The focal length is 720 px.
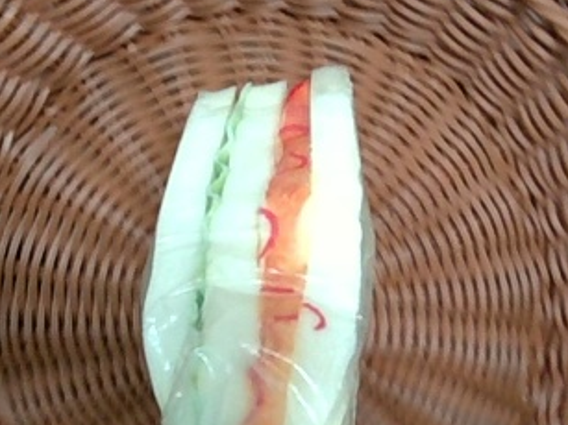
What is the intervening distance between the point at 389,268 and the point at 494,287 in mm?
41

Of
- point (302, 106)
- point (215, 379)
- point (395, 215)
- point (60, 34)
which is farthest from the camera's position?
point (395, 215)

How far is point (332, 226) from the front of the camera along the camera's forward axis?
0.532ft

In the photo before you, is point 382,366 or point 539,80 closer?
point 539,80

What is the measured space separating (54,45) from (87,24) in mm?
13

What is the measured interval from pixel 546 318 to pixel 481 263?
1.38 inches

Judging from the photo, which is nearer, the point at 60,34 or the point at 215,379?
the point at 215,379

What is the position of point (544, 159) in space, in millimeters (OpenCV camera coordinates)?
(96, -19, 263)

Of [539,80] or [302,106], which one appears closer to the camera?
[302,106]

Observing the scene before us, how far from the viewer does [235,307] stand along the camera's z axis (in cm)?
14.9

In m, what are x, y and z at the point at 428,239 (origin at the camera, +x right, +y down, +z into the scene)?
(0.054, 0.010, 0.269)

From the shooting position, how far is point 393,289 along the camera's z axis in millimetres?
268

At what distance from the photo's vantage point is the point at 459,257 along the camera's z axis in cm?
26.9

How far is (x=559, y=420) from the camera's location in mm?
263

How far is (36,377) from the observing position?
263mm

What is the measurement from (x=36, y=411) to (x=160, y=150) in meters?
0.106

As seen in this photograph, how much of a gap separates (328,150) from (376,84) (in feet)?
0.322

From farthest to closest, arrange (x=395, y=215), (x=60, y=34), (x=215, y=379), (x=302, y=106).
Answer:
(x=395, y=215) > (x=60, y=34) > (x=302, y=106) > (x=215, y=379)

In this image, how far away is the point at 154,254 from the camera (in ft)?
0.543

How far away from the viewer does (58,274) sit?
263 mm

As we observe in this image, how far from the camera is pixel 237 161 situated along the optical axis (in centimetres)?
18.0

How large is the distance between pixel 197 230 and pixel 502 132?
151mm

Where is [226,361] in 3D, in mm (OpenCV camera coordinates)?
(-11, 30, 141)
